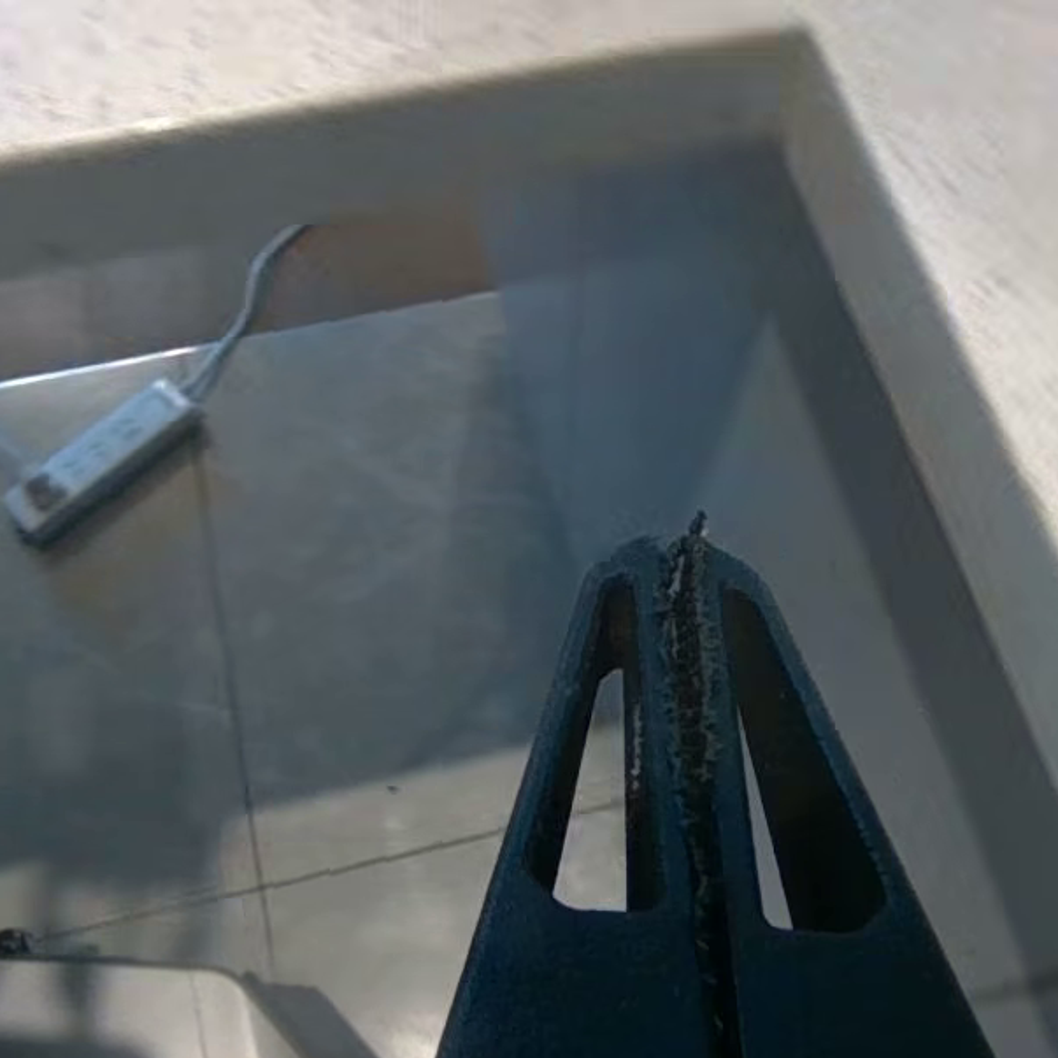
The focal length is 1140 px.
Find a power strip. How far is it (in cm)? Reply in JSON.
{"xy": [113, 450], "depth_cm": 108.9}
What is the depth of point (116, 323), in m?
1.18
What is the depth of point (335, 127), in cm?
26.9
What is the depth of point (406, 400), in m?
1.16
